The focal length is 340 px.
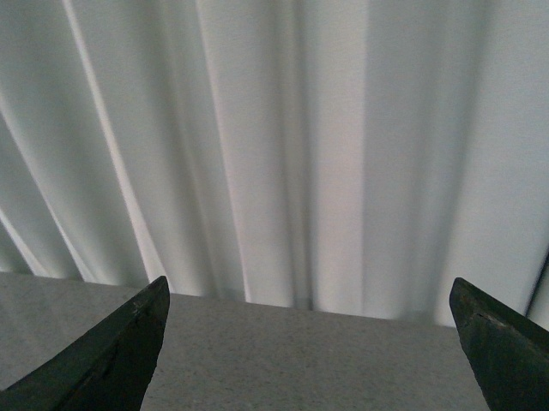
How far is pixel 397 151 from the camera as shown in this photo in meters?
0.41

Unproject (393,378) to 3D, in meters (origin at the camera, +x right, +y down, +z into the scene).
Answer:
(0.163, 0.231, 0.466)

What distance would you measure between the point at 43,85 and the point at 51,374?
1.789 feet

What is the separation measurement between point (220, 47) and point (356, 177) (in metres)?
0.22

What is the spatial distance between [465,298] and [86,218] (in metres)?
0.65

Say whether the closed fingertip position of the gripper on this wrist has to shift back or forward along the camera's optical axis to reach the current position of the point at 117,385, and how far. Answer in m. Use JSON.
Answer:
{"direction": "back", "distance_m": 0.027}

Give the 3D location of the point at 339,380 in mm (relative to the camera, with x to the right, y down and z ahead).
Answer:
(90, 237, 471)

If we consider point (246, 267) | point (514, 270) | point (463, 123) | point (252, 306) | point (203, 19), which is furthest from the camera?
point (252, 306)

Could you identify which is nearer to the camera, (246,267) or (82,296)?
(246,267)

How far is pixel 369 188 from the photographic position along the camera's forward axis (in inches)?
16.99

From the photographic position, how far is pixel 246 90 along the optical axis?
0.41m

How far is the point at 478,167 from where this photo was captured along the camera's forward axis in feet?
1.31

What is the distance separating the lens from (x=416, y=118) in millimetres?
396

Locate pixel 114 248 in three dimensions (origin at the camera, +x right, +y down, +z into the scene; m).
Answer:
(-0.313, 0.076, 0.664)

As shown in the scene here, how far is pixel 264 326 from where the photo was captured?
57.0cm

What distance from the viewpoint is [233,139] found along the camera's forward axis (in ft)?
1.44

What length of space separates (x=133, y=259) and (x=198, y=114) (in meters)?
0.35

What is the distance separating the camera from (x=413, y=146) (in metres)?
0.41

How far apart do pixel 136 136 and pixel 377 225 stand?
1.166ft

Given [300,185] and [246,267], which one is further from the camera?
[246,267]

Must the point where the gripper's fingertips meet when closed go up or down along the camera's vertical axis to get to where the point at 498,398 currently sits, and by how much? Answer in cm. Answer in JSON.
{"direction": "down", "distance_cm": 2.3}

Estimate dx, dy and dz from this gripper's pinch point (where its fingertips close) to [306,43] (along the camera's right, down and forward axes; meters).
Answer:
(0.028, -0.209, 0.278)

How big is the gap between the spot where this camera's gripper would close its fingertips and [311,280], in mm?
510

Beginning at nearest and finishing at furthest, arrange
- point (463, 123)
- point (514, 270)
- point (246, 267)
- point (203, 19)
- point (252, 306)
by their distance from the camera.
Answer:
point (203, 19)
point (463, 123)
point (514, 270)
point (246, 267)
point (252, 306)

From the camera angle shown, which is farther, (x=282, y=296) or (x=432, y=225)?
(x=282, y=296)

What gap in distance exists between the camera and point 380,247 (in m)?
0.49

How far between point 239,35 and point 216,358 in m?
0.45
